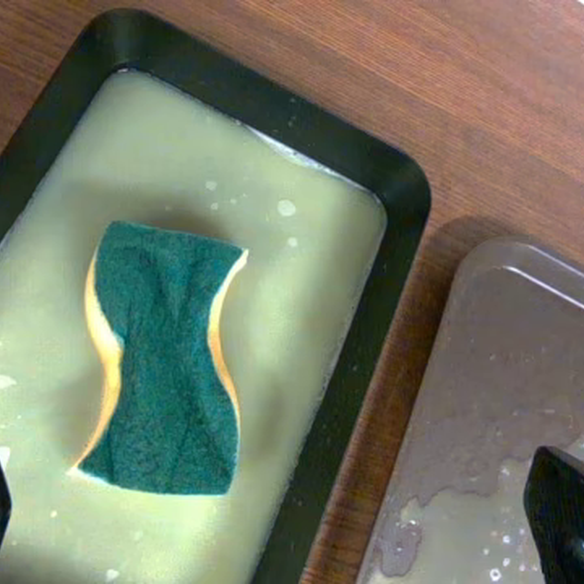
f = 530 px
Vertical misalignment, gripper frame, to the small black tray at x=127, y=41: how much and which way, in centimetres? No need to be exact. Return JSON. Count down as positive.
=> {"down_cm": -7}
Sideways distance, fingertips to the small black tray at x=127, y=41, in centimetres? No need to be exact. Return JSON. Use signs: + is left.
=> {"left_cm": 7}
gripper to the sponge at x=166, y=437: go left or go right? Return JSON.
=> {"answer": "left"}
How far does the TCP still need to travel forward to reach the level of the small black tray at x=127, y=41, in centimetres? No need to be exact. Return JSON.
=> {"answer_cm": 23}
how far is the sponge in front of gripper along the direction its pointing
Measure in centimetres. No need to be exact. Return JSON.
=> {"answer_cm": 10}
